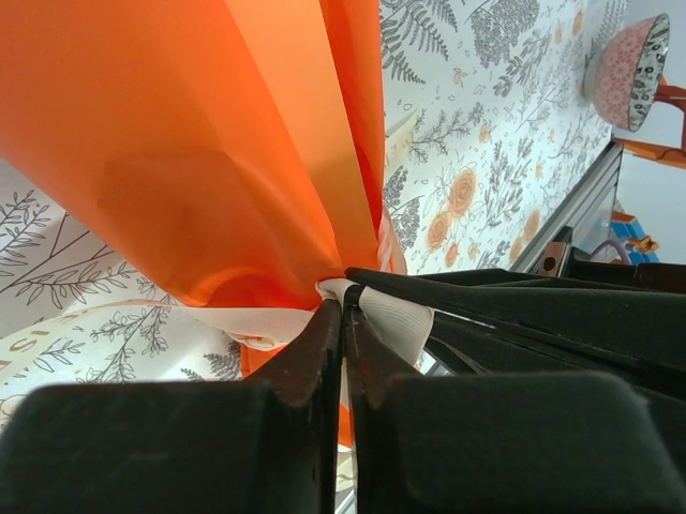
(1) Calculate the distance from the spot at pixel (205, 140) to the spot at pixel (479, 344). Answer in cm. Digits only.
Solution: 10.3
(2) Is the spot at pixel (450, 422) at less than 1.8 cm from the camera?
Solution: no
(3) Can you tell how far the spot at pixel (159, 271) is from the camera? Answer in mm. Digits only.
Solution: 150
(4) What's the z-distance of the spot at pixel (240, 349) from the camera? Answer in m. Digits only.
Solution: 0.231
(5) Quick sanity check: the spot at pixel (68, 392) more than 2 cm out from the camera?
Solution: yes
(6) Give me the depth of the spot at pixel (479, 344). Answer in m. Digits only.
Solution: 0.125
